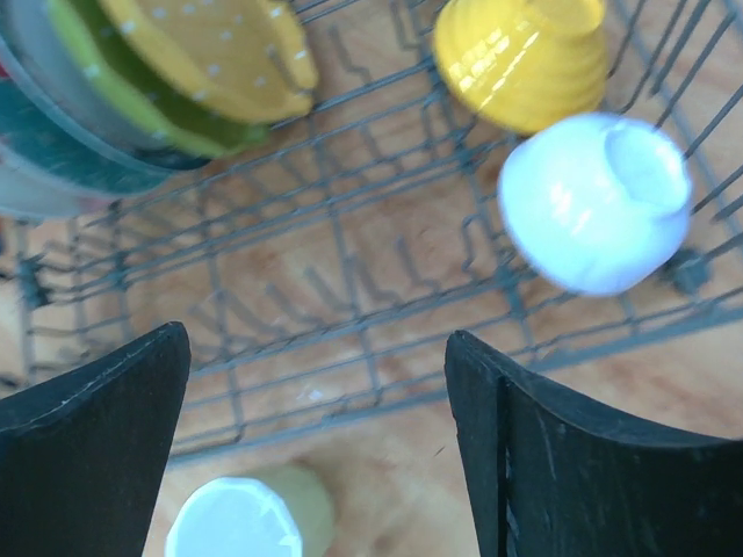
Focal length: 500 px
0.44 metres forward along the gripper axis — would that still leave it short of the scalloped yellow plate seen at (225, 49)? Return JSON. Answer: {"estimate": false}
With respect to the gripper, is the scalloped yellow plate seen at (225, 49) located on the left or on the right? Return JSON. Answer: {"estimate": "left"}
